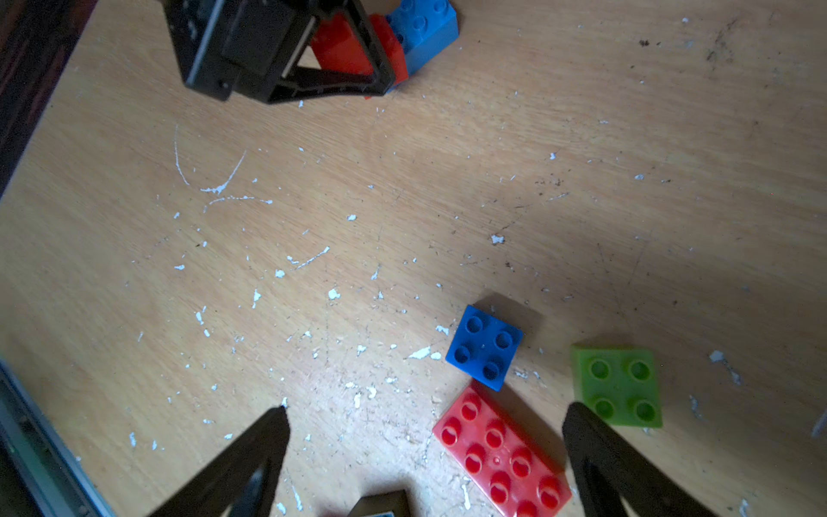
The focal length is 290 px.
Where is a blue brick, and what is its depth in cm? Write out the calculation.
Location: (486, 340)
Edge pixels: (470, 375), (497, 319)
Span in pixels = sqrt((497 - 470)^2 + (375 - 319)^2) = 62 px
True span ≈ 3.1 cm
Depth = focal length * true span / span in pixels = 290 * 3.1 / 62 = 14.5 cm
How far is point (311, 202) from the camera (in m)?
0.22
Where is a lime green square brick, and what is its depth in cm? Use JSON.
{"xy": [616, 379], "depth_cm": 13.4}
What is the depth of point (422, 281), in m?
0.19
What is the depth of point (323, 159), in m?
0.22
